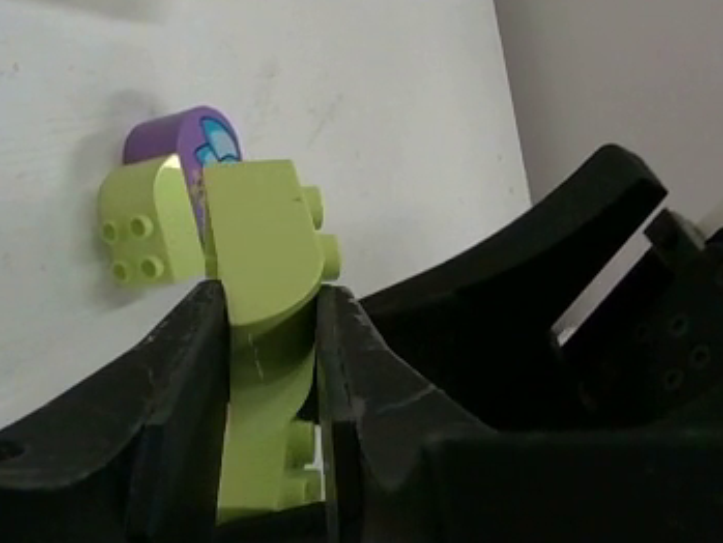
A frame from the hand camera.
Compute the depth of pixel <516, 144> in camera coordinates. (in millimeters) 710 millimeters.
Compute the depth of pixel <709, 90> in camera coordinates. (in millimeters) 668 millimeters.
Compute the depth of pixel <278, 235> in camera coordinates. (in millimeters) 152 millimeters.
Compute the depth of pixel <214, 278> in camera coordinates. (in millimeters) 147 millimeters.
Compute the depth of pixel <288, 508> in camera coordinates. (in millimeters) 167 millimeters.
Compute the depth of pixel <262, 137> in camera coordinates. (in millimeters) 406 millimeters.
